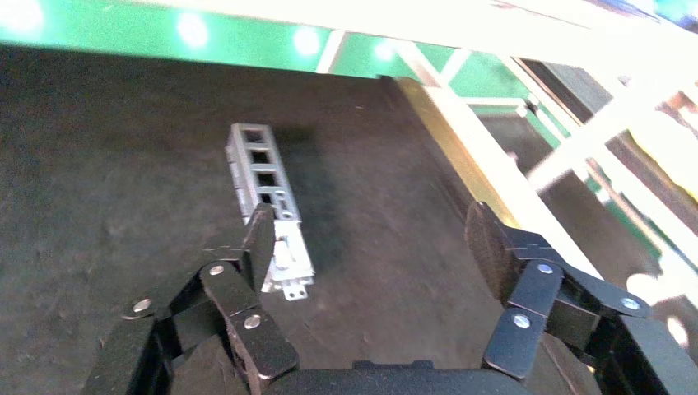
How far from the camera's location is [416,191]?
1.126 ft

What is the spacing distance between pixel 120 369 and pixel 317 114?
0.954ft

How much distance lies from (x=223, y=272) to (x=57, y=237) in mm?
144

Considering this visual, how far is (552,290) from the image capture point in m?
0.10

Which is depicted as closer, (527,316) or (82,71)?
(527,316)

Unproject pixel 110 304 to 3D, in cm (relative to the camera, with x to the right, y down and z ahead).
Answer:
(-12.5, 5.4, 18.5)

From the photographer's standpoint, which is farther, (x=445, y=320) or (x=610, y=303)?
(x=445, y=320)

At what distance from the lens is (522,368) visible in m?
0.07

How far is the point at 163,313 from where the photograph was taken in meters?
0.09

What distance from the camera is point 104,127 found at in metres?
0.24

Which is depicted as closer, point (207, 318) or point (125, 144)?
point (207, 318)

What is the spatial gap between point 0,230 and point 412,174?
0.979ft

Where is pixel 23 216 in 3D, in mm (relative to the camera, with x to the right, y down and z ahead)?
(-173, 8, 188)

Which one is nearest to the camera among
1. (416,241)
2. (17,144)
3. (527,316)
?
(527,316)

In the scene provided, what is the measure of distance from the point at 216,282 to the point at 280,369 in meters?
0.04

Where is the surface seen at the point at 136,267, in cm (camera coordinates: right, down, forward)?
(-12.0, 3.7, 20.0)

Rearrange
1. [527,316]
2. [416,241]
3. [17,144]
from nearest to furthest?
[527,316]
[17,144]
[416,241]

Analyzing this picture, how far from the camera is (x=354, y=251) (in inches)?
10.74

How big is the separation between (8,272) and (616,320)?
24.9cm

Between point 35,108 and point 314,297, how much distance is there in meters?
0.21

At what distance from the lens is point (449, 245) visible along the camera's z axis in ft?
1.06

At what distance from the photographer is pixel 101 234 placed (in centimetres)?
20.1

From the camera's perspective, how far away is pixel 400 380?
71 millimetres
